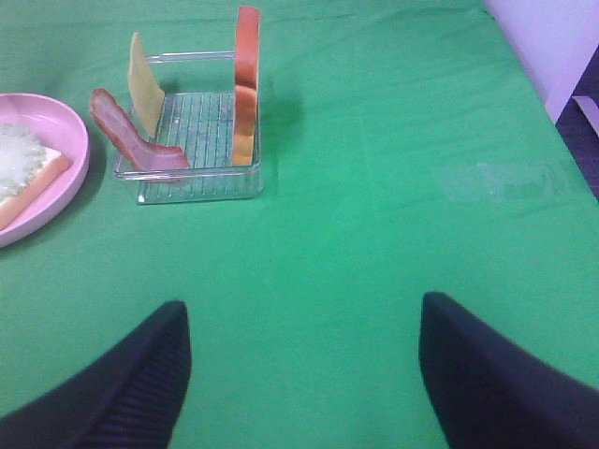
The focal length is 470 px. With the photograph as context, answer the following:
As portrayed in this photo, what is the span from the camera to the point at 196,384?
347mm

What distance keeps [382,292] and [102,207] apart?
0.905ft

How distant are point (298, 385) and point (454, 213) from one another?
0.715 ft

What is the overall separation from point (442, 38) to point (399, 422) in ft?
1.633

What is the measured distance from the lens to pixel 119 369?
0.274 ft

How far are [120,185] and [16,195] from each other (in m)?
0.090

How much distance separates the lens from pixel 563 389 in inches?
2.95

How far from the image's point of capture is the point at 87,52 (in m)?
0.616

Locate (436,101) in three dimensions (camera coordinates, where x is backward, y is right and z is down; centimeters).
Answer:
(-55.1, 16.1, -12.5)

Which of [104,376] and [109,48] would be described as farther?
[109,48]

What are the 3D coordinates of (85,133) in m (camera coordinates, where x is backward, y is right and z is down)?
(-0.477, -0.216, -0.075)

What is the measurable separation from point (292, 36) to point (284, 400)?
0.477 meters

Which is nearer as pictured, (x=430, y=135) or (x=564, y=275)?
(x=564, y=275)

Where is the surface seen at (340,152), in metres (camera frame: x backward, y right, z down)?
(-0.498, 0.043, -0.058)

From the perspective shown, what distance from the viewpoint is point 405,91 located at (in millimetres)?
564

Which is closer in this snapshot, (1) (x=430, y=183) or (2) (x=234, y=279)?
(2) (x=234, y=279)

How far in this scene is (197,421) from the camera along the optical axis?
33.1 centimetres

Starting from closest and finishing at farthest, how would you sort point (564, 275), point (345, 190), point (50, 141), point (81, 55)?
point (564, 275) → point (345, 190) → point (50, 141) → point (81, 55)

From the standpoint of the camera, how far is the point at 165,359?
3.87 inches

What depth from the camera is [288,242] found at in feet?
1.395

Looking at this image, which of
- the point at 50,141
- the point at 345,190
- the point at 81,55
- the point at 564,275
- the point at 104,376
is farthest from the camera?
the point at 81,55

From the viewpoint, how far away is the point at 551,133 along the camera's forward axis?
1.685ft

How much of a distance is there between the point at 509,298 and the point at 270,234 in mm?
210
